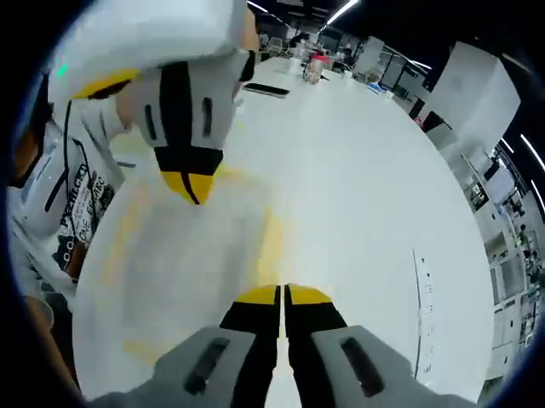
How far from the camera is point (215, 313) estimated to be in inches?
6.56

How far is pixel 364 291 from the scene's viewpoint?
0.215m

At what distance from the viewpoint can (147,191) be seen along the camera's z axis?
23.1 cm

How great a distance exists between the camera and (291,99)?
533 mm

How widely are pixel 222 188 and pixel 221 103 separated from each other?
19.6cm

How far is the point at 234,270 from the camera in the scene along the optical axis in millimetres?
201

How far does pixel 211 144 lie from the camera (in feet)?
0.341

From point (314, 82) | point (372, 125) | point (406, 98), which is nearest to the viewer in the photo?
point (372, 125)

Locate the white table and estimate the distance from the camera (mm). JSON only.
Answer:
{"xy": [365, 187], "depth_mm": 343}

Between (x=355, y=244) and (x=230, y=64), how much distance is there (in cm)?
27.1

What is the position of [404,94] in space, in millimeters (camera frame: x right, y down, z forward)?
(3827, -3505, 3825)

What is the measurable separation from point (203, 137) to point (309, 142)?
328 mm

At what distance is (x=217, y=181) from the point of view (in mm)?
272

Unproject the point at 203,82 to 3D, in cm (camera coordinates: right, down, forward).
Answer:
(-4.0, -6.4, 7.0)

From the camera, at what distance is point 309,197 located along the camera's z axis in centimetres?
29.2

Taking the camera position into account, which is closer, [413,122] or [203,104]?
[203,104]

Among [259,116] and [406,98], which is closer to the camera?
[259,116]

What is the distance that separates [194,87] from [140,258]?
0.216 m

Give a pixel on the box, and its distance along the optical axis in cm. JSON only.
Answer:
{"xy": [184, 247], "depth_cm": 20.1}
